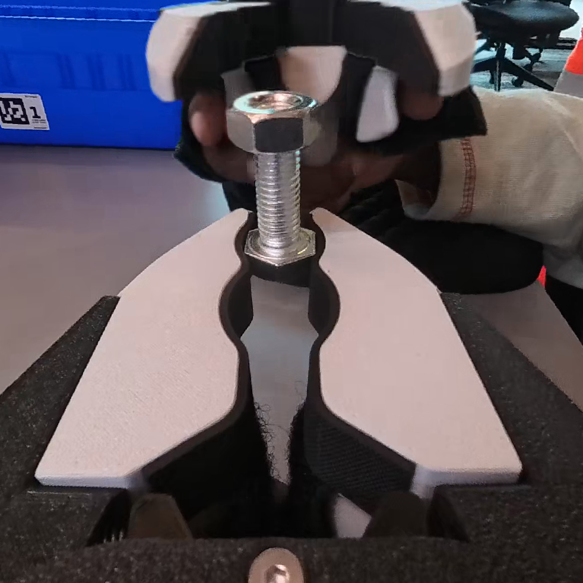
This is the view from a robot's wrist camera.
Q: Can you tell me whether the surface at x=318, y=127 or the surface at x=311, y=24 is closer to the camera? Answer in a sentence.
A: The surface at x=318, y=127 is closest.
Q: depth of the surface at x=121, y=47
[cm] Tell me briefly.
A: Roughly 33.0 cm from the viewpoint.
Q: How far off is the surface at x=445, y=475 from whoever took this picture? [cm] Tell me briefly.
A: Depth: 6.7 cm.
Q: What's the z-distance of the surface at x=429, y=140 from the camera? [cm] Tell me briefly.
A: Close to 15.3 cm.
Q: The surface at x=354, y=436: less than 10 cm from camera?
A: Yes.
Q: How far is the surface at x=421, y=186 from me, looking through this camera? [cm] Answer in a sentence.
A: It's roughly 26.4 cm from the lens.
